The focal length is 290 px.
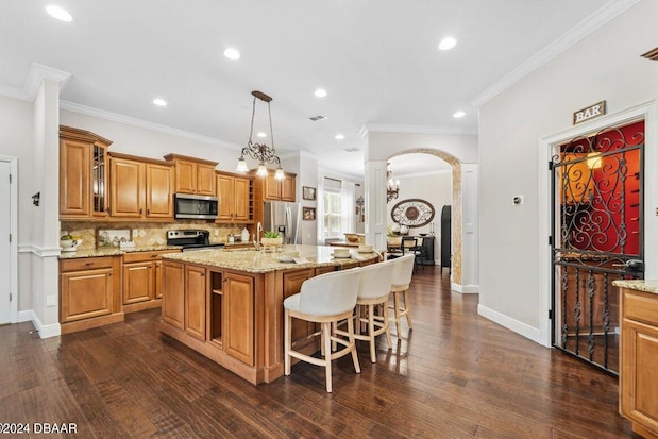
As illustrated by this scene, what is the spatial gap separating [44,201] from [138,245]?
1666 mm

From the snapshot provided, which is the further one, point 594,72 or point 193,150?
point 193,150

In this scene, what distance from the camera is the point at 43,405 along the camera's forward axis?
1995 millimetres

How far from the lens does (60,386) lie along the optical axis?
7.31 ft

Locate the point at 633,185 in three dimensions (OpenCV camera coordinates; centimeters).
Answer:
(312, -35, 292)

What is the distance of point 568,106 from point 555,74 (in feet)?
1.27

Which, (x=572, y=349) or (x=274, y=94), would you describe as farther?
(x=274, y=94)

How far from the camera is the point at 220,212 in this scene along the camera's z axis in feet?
18.3

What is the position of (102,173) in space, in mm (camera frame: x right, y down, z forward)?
(-3164, -636, 4022)

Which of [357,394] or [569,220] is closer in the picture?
[357,394]

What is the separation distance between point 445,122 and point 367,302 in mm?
3607

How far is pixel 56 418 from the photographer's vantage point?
73.3 inches

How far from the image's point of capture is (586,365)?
2504 millimetres

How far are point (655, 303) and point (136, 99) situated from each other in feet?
17.9

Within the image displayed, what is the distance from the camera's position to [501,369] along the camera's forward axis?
8.04ft

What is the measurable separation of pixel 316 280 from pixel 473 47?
2705mm

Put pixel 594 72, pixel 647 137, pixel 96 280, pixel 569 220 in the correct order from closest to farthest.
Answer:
pixel 647 137 → pixel 594 72 → pixel 569 220 → pixel 96 280

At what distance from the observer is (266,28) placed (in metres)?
2.52

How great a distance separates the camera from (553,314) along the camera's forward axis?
9.51 feet

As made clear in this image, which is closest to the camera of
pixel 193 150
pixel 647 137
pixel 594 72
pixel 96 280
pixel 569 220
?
pixel 647 137

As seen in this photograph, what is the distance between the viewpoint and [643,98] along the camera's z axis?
2.11 meters

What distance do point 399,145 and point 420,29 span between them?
2494 millimetres

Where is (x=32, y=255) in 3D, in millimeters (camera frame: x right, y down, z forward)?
(-3798, 466, 3682)
